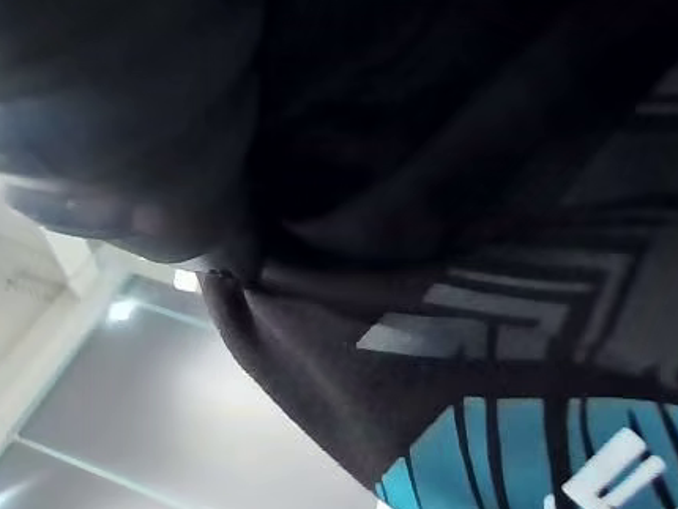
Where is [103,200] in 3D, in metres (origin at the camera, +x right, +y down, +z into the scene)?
(-0.036, -0.008, 0.069)

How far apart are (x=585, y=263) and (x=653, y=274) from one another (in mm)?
17

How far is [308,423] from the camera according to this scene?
0.094 meters

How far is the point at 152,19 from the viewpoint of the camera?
0.062 metres

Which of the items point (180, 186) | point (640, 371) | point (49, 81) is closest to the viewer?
point (49, 81)

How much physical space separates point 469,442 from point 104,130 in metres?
0.087

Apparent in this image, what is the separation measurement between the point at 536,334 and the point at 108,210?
0.086 meters

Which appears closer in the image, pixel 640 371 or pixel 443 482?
pixel 443 482

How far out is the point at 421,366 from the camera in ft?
0.325

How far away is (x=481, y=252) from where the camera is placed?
0.107 meters

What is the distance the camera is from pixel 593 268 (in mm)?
150

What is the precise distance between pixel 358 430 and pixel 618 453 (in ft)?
0.290

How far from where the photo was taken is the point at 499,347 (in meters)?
0.102

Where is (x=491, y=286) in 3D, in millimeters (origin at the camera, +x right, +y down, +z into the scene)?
(31, 6, 105)

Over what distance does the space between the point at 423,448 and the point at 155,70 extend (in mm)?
82

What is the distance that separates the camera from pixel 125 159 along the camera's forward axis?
66mm

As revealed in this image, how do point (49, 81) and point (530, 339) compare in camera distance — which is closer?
point (49, 81)

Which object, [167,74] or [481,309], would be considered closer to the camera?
[167,74]

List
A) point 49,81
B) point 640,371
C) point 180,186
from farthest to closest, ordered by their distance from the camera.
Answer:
point 640,371
point 180,186
point 49,81

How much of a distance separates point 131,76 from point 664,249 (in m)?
0.148

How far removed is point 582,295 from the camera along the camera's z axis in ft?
0.489

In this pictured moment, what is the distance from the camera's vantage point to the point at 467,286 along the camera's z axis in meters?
0.105

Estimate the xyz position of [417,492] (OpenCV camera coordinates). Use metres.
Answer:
(0.014, 0.045, 0.094)
